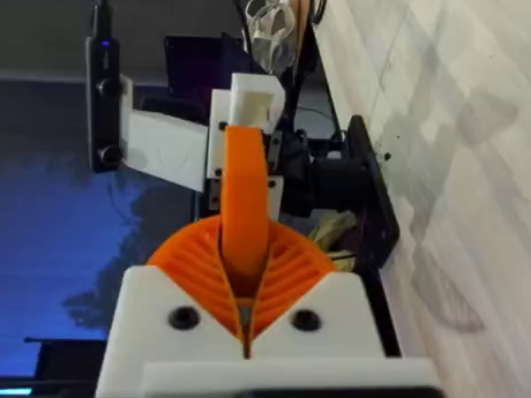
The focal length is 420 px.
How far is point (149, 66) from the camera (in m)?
3.387
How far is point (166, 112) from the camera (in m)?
0.424
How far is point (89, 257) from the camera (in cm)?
261.3
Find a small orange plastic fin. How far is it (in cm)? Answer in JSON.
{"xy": [244, 243], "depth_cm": 17.3}
